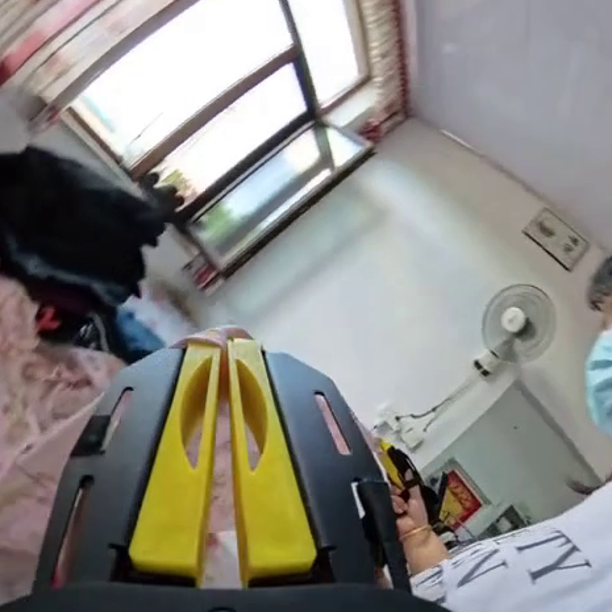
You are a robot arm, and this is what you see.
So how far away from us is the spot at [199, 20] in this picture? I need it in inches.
61.8 in
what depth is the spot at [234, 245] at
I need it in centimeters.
248.2 cm
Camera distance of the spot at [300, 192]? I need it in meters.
2.669 m
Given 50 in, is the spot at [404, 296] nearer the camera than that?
No
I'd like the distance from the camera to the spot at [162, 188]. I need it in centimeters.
215.5 cm
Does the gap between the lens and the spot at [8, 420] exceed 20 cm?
Yes
